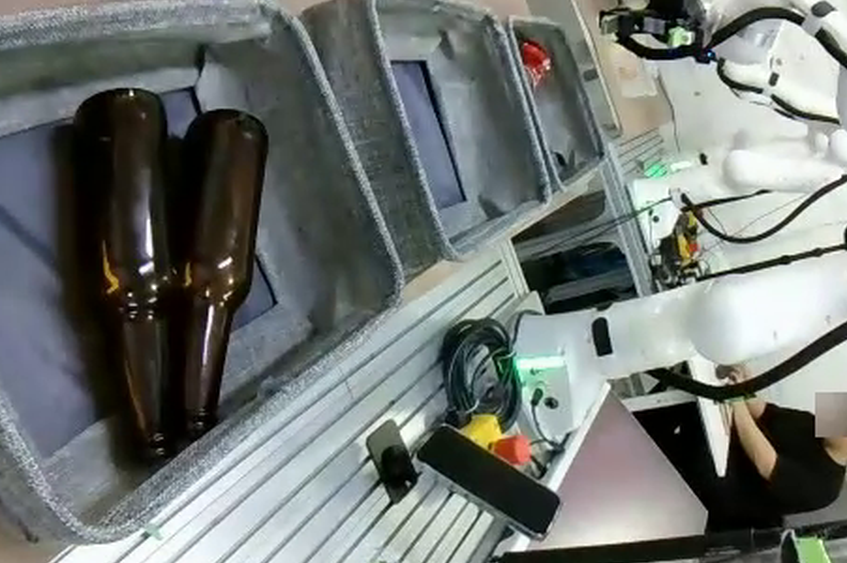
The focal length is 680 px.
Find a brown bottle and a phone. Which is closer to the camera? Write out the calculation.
Brown bottle: at (117, 122), depth ≈ 29.8 cm
Phone: at (481, 477), depth ≈ 72.3 cm
Comparison: 29.8 < 72.3
Closer to the camera: brown bottle
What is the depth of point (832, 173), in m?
1.768
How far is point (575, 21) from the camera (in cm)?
174.3
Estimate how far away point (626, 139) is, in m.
1.979
